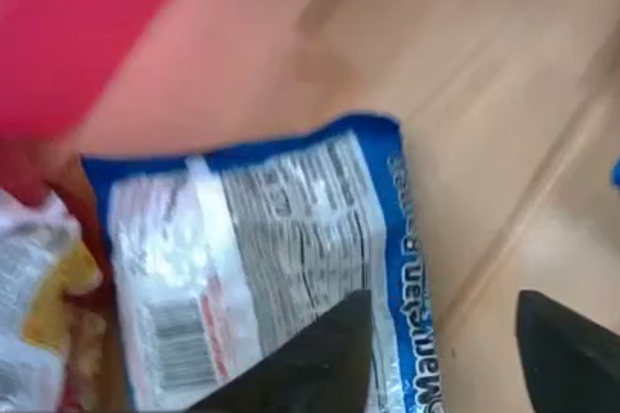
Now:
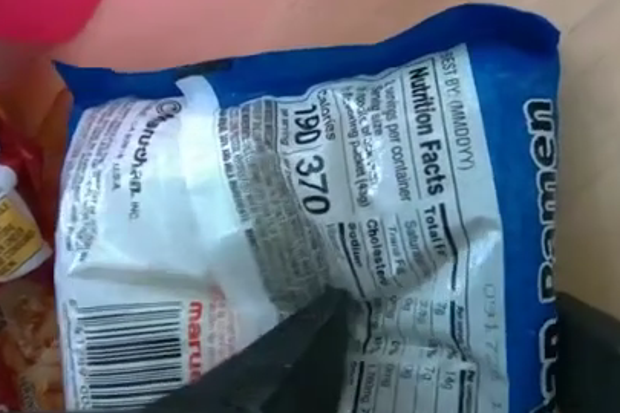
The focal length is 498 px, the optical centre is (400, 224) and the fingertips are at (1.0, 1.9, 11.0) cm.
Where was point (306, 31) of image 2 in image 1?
[257, 122]
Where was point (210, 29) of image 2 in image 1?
[188, 122]
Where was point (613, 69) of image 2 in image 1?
[431, 136]
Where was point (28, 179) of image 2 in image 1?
[86, 227]
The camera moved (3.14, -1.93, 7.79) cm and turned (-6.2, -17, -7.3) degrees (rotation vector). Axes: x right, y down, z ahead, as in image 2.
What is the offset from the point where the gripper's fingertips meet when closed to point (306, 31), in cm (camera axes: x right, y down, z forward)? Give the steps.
Match in image 1: (257, 122)
Lens distortion: small
With the camera's turn undone = (257, 122) rotated by (6.2, 17, 7.3) degrees = (424, 61)
Parallax in x = 424 - 306 = 118 px
Pixels from centre = 424 - 400 = 24 px
Depth = (focal length · move right - pixels from centre · move ahead) / parallax = (498 · 3.14 - 24 · 7.79) / 118 = (1563.72 - 186.96) / 118 = 1376.76 / 118 = 11.7 cm
Right of the camera = (x - centre x) · depth / focal length = (306 - 400) · 11.7 / 498 = -2.2 cm
Down from the camera = (y - centre y) · depth / focal length = (31 - 224) · 11.7 / 498 = -4.5 cm
From the fingertips = (right, down, depth) - fingertips = (-2.2, -4.5, 11.7) - (1.0, 1.9, 11.0) = (-3.2, -6.4, 0.7) cm
Is that point where the fingertips would close? no
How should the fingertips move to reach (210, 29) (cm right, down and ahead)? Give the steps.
Match in image 1: (188, 122)
Lens distortion: small
With the camera's turn undone = (188, 122) rotated by (6.2, 17, 7.3) degrees = (360, 58)
Parallax in x = 360 - 210 = 150 px
Pixels from centre = 360 - 400 = -40 px
Depth = (focal length · move right - pixels from centre · move ahead) / parallax = (498 · 3.14 - (-40) · 7.79) / 150 = (1563.72 - (-311.6)) / 150 = 1875.32 / 150 = 12.5 cm
Right of the camera = (x - centre x) · depth / focal length = (210 - 400) · 12.5 / 498 = -4.8 cm
Down from the camera = (y - centre y) · depth / focal length = (29 - 224) · 12.5 / 498 = -4.9 cm
From the fingertips = (right, down, depth) - fingertips = (-4.8, -4.9, 12.5) - (1.0, 1.9, 11.0) = (-5.8, -6.8, 1.5) cm
Is that point where the fingertips would close? no
